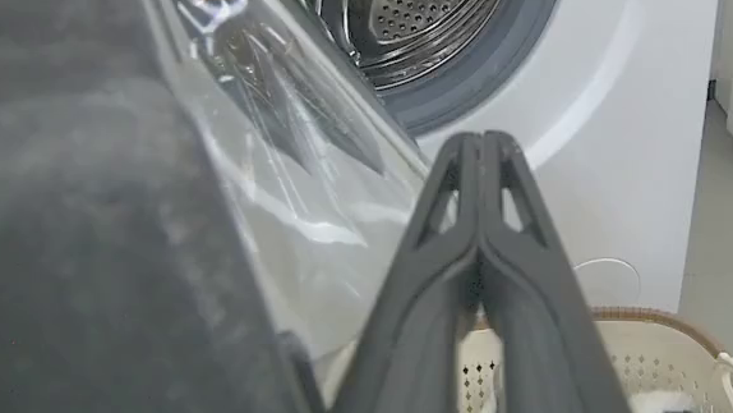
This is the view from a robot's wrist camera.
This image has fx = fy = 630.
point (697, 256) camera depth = 0.795 meters
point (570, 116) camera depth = 0.536 meters
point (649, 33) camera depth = 0.482 meters
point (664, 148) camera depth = 0.551 meters
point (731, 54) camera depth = 0.999 meters
